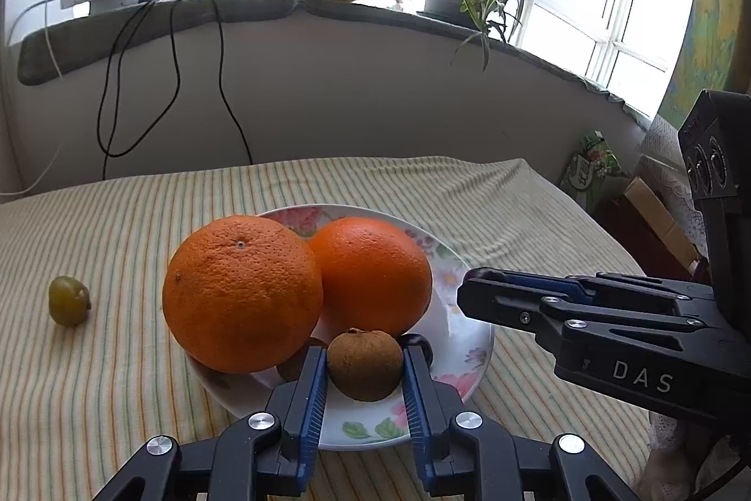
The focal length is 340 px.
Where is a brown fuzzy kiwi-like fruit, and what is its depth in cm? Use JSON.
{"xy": [364, 359], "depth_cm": 10.8}
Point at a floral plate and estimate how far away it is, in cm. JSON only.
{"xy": [459, 341], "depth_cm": 18.4}
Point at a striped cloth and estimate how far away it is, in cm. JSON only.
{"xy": [98, 412], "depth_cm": 13.0}
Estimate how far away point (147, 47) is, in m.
0.305
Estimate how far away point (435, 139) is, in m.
0.585
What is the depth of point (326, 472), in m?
0.139
